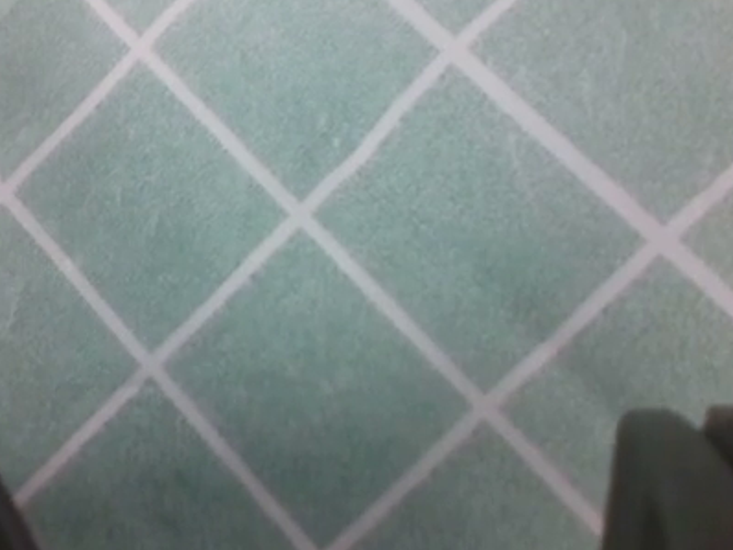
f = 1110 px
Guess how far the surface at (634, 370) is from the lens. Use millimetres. 188 mm
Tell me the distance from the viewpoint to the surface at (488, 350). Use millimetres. 194 mm
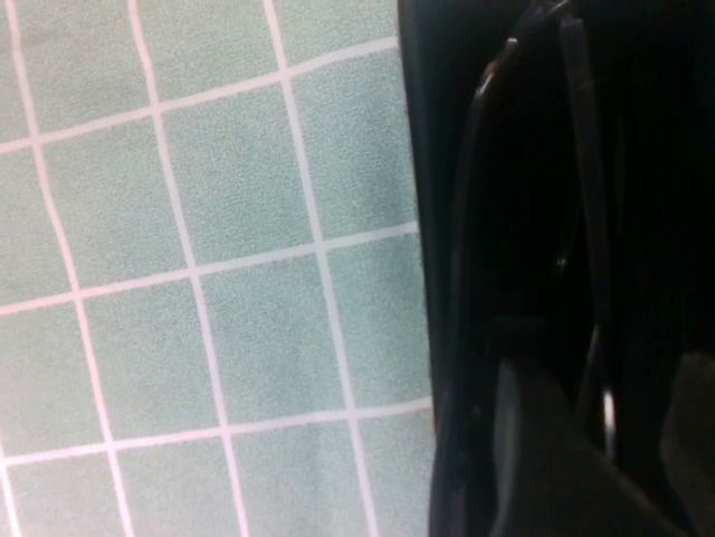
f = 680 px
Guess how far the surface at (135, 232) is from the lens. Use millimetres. 205 mm
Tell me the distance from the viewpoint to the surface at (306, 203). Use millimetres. 191 mm
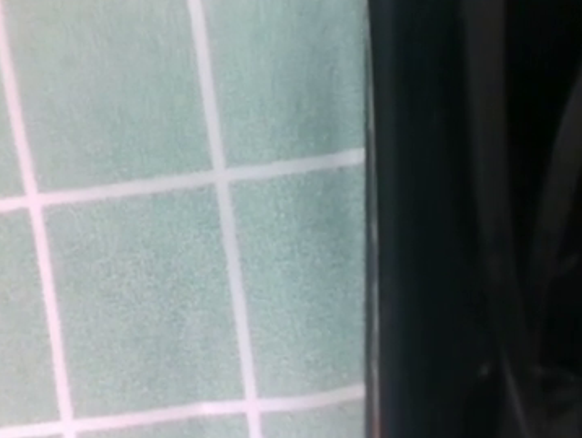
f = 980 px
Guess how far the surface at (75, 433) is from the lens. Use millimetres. 216 mm
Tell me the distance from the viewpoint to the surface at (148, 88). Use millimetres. 203 mm
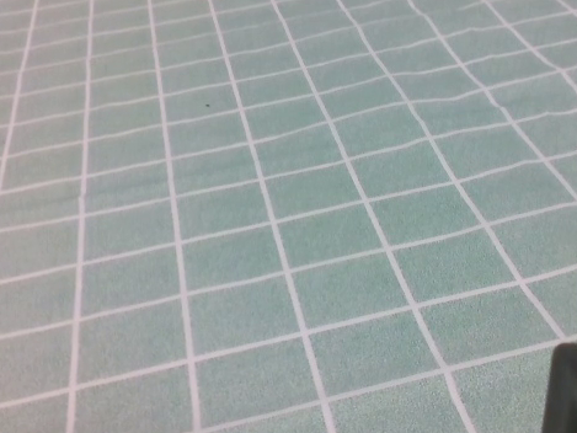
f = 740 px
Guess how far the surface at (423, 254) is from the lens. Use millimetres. 333 mm
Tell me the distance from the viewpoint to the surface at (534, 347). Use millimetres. 282 mm
